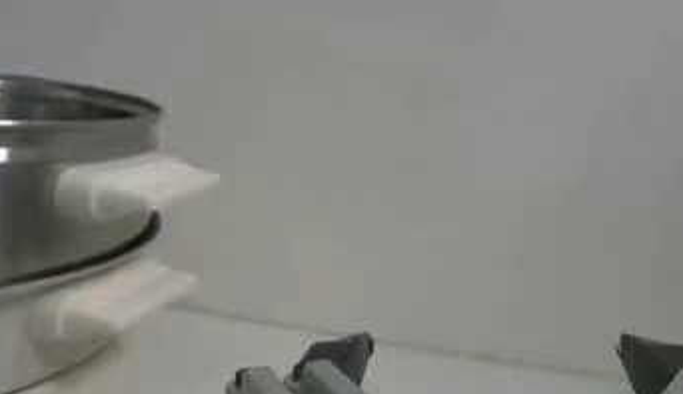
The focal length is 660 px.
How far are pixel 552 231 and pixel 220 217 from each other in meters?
0.321

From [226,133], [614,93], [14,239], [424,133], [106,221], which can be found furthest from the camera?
[226,133]

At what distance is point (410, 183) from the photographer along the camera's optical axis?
0.615m

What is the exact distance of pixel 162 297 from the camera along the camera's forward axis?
37.6 cm

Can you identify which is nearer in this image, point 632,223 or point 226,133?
point 632,223

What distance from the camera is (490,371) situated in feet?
1.971

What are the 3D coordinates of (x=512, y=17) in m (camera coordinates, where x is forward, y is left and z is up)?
(0.565, -0.152, 0.160)

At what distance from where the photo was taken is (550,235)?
58.6 cm

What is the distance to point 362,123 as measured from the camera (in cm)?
62.2

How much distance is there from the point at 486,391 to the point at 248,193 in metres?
0.292

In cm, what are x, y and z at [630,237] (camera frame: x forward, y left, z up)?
(56.6, -26.5, -3.7)

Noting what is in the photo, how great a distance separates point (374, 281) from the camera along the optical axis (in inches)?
25.17

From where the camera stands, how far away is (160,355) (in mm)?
592

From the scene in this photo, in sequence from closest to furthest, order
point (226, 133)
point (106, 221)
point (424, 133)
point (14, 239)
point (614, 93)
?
point (14, 239) < point (106, 221) < point (614, 93) < point (424, 133) < point (226, 133)

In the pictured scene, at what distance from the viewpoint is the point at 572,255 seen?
1.913 feet

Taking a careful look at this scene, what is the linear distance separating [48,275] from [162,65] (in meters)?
0.369

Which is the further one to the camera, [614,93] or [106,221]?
[614,93]

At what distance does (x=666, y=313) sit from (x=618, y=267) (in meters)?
0.064

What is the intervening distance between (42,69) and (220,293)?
0.277 m

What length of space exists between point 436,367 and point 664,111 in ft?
1.025

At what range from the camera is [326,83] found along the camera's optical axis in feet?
2.060

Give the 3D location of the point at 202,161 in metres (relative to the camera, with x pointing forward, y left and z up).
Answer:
(0.668, 0.130, 0.035)
